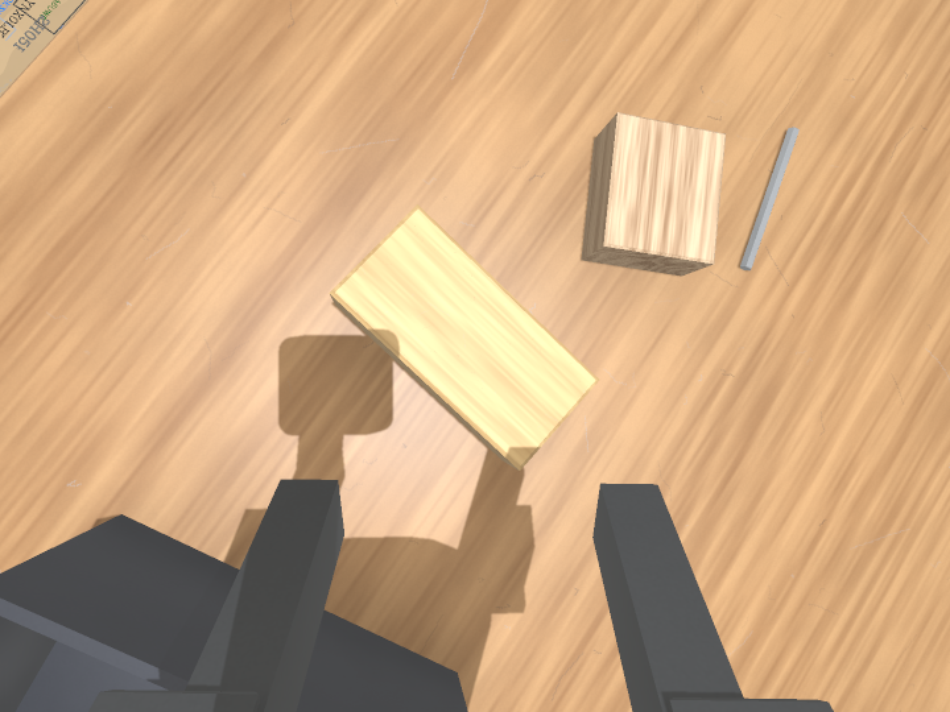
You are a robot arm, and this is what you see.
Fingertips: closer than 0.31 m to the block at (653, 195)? yes
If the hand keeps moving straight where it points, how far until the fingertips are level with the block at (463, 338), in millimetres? 84 mm
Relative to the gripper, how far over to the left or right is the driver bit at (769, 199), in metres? 0.127 m to the right
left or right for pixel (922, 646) right
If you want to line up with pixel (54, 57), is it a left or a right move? left
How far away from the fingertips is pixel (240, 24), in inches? 8.2 in
